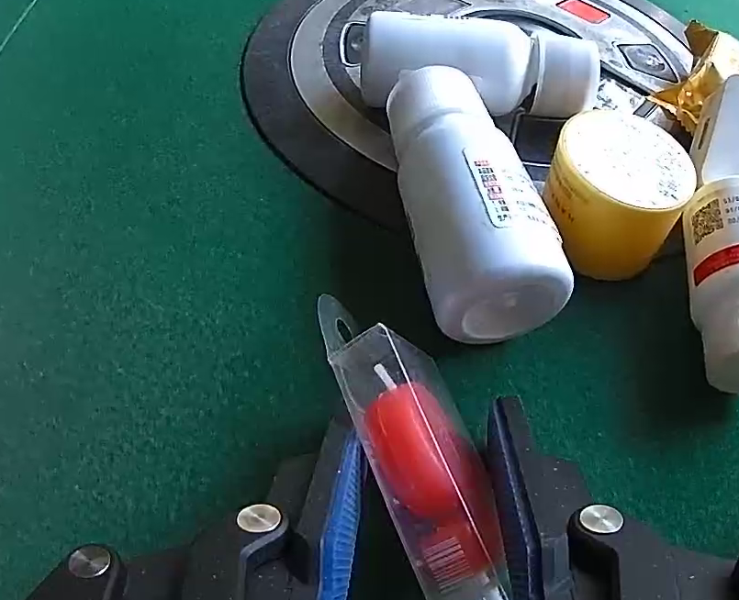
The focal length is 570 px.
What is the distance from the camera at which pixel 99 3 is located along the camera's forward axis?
10.14 inches

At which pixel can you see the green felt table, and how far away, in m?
[111, 196], 0.175 m

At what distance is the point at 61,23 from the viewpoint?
248mm

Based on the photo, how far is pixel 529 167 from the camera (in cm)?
17.9

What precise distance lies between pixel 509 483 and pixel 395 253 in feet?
0.282

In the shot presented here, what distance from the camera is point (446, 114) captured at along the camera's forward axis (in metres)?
0.146

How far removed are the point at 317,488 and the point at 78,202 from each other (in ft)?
0.461

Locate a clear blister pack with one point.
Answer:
[432,536]

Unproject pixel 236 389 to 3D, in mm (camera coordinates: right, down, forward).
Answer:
(-33, 22, 138)

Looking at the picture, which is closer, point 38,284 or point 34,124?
point 38,284

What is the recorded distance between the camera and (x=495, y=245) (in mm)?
123

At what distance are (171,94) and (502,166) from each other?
142 mm

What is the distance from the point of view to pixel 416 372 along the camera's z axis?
0.387 ft

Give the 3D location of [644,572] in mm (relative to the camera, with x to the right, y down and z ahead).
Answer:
(36, 37, 63)

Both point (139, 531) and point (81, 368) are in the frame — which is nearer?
point (139, 531)

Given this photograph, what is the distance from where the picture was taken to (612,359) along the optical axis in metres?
0.142

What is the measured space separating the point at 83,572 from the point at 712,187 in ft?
0.565

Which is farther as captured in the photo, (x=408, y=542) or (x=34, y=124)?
(x=34, y=124)

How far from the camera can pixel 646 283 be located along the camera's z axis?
155 mm
